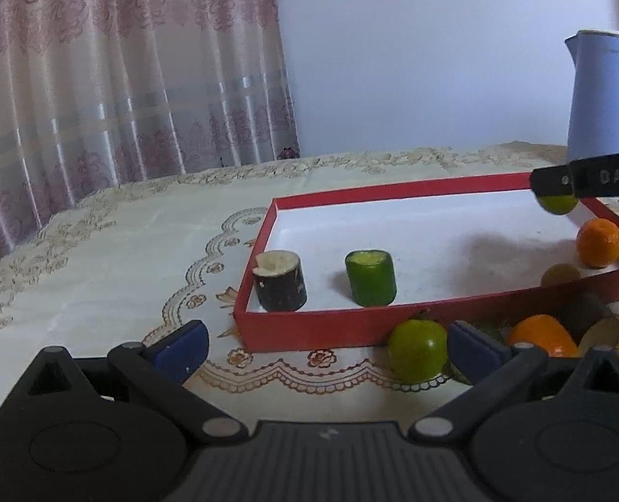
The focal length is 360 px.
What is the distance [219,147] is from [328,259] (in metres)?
0.948

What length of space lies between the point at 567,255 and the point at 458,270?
0.357 feet

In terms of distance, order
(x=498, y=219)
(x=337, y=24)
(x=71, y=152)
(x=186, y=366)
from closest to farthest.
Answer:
(x=186, y=366) < (x=498, y=219) < (x=71, y=152) < (x=337, y=24)

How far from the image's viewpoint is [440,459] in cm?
5.1

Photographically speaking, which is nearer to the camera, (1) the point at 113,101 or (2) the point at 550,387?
(2) the point at 550,387

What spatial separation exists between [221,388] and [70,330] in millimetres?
169

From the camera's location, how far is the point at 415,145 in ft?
3.718

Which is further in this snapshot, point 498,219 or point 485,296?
point 498,219

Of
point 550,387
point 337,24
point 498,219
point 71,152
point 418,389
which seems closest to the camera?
point 550,387

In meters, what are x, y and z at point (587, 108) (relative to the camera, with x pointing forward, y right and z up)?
(0.377, 0.396, 0.202)

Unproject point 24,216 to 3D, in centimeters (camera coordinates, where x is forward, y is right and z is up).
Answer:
(61.4, -63.1, 6.6)

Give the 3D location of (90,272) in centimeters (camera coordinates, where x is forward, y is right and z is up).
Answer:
(35.6, -24.7, -2.6)

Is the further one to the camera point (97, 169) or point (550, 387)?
point (97, 169)

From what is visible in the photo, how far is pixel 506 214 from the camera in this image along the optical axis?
0.338 metres

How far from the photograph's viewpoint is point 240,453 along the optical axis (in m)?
0.055

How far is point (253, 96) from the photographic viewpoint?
45.58 inches

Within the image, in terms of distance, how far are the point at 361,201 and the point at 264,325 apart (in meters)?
0.198

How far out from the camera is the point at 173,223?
0.447 m

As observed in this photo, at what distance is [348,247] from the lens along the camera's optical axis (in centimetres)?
32.6

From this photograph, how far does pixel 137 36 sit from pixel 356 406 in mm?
1006

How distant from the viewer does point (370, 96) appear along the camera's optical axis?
1126mm

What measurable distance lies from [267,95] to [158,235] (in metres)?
1.003

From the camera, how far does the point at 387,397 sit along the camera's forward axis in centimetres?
18.2
